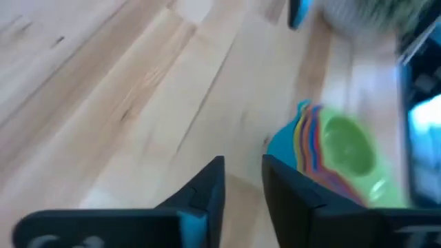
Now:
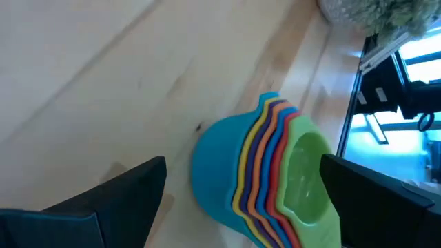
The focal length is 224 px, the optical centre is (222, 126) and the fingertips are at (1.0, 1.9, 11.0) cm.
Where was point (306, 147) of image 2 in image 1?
[341, 127]
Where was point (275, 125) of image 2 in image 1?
[311, 119]
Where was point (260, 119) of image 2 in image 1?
[300, 119]
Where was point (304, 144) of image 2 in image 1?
[337, 126]
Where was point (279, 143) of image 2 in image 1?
[316, 131]
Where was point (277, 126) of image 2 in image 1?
[312, 119]
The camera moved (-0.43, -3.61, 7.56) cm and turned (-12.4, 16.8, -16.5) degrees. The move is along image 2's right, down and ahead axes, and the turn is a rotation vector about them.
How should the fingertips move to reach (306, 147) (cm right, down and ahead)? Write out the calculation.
Match in image 1: (341, 127)
Lens distortion: small
With the camera's turn undone = (341, 127) rotated by (12.4, -16.8, 16.5) degrees = (269, 103)
Shift in y = 103 - 147 = -44 px
Pixels from centre = 103 - 126 = -23 px
Depth = (focal length · move down - pixels from centre · move ahead) / shift = (224 · (-3.61) - (-23) · 7.56) / (-44) = (-808.64 - (-173.88)) / (-44) = -634.76 / (-44) = 14.4 cm
Right of the camera = (x - centre x) · depth / focal length = (306 - 222) · 14.4 / 224 = 5.4 cm
Down from the camera = (y - centre y) · depth / focal length = (147 - 126) · 14.4 / 224 = 1.4 cm
Offset = (right, down, depth) - fingertips = (5.4, 1.4, 14.4) - (1.0, 1.9, 11.0) = (4.4, -0.5, 3.4) cm
Would the fingertips close on that exact spot? no
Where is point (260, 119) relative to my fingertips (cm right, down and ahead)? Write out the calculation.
Match in image 1: (300, 119)
Lens distortion: small
With the camera's turn undone = (300, 119) rotated by (12.4, -16.8, 16.5) degrees = (239, 84)
Shift in y = 84 - 119 = -35 px
Pixels from centre = 84 - 126 = -42 px
Depth = (focal length · move down - pixels from centre · move ahead) / shift = (224 · (-3.61) - (-42) · 7.56) / (-35) = (-808.64 - (-317.52)) / (-35) = -491.12 / (-35) = 14.0 cm
Right of the camera = (x - centre x) · depth / focal length = (260 - 222) · 14.0 / 224 = 2.4 cm
Down from the camera = (y - centre y) · depth / focal length = (119 - 126) · 14.0 / 224 = -0.4 cm
Offset = (right, down, depth) - fingertips = (2.4, -0.4, 14.0) - (1.0, 1.9, 11.0) = (1.4, -2.3, 3.0) cm
Would the fingertips close on that exact spot? no
